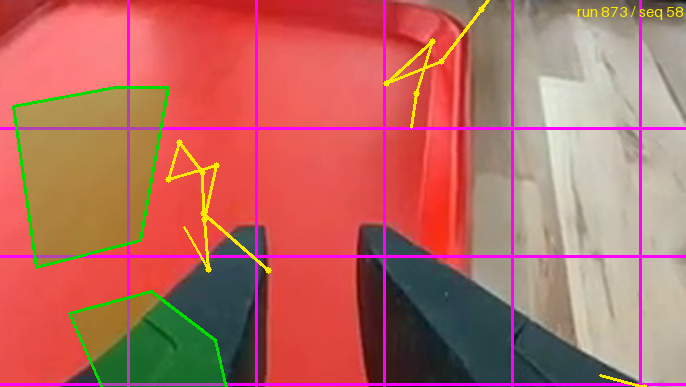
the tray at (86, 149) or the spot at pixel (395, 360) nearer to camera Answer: the spot at pixel (395, 360)
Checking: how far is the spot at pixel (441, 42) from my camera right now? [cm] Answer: roughly 56.3 centimeters
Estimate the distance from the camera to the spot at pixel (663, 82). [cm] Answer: roughly 57.0 centimeters
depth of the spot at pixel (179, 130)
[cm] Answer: roughly 44.4 centimeters
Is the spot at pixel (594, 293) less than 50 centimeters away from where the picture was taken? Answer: yes
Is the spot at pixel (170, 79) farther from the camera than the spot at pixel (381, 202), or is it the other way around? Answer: the spot at pixel (170, 79)
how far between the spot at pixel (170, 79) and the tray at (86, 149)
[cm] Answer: roughly 10.0 centimeters
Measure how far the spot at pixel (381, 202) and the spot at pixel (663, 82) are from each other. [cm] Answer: roughly 28.2 centimeters
